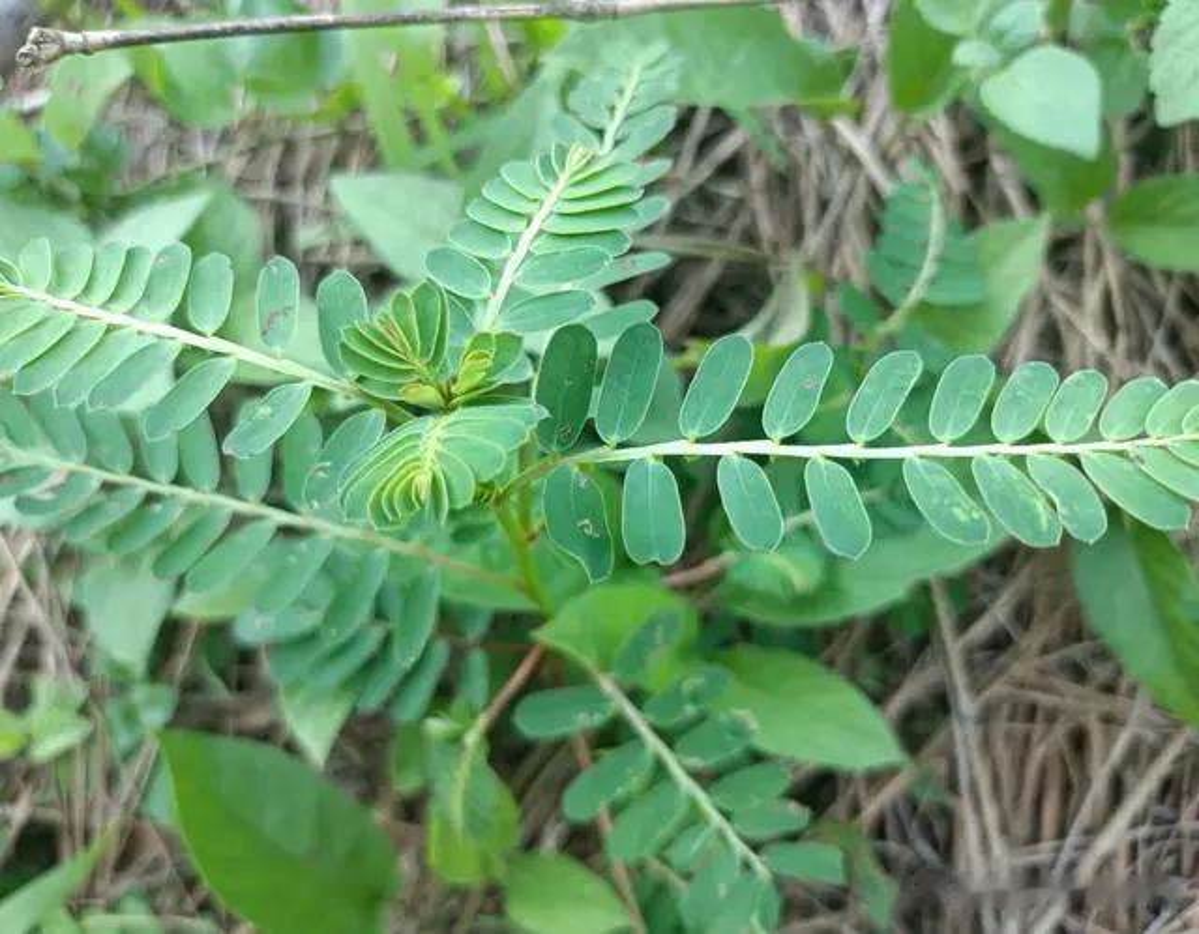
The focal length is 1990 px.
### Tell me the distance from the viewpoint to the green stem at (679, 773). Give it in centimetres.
25.8

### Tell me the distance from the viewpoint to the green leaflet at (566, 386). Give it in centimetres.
22.0

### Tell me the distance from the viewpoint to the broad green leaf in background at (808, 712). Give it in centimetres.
27.3

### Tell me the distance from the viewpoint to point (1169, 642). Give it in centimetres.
27.6

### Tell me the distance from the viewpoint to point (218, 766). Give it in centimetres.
27.6

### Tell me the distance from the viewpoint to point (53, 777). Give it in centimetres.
30.6

